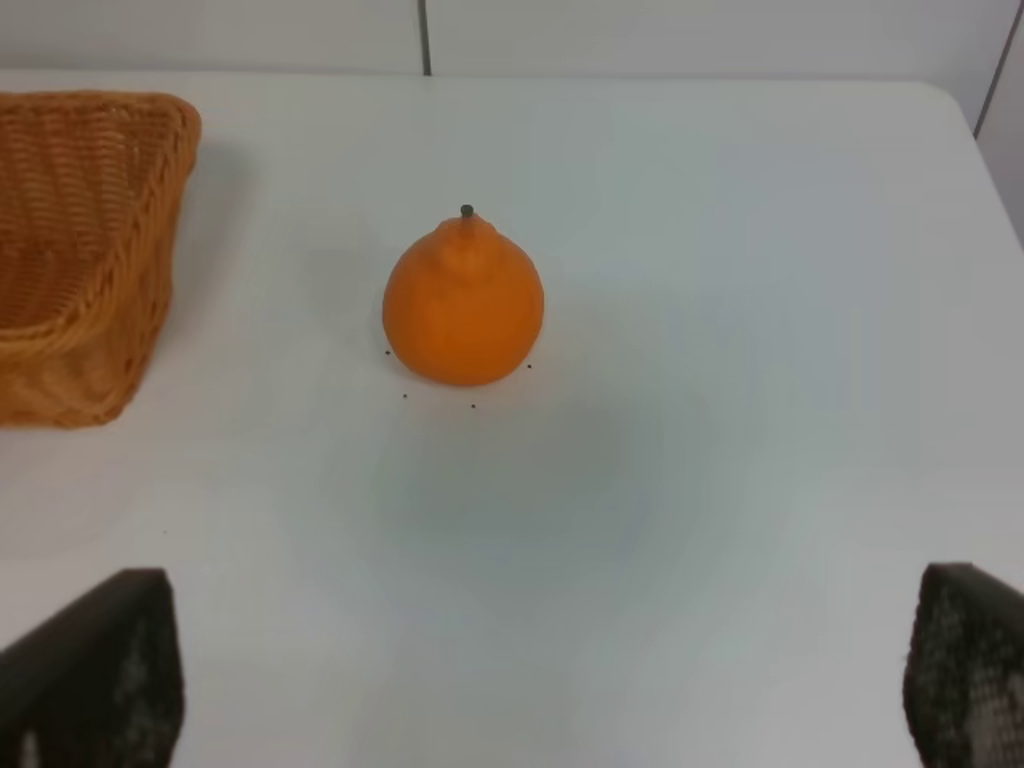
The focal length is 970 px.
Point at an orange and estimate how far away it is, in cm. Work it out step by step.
Position in the image: (463, 304)
Opposite edges: (405, 365), (520, 250)
Span in the image = √((520 − 405)² + (365 − 250)²) = 163 px
Real span ≈ 8.1 cm
Distance = focal length × real span ÷ span in the image = 970 × 8.1 ÷ 163 = 48.2 cm
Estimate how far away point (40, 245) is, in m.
0.565
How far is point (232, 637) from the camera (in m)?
0.411
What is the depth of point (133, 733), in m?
0.117
